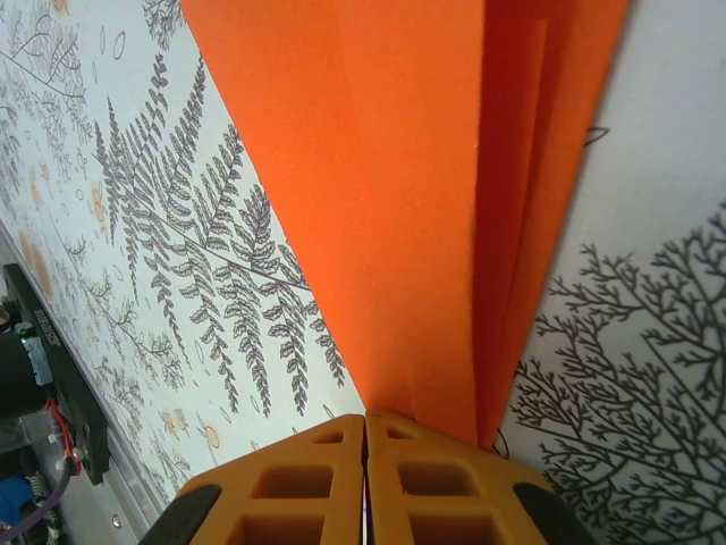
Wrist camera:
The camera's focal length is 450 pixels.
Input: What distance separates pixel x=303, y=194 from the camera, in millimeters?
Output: 90 mm
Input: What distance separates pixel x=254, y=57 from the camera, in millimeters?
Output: 89 mm
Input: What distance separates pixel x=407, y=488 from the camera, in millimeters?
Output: 74 mm
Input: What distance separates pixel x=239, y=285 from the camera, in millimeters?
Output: 120 mm
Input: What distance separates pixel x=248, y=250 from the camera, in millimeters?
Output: 112 mm
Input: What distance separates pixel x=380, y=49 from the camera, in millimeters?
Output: 64 mm
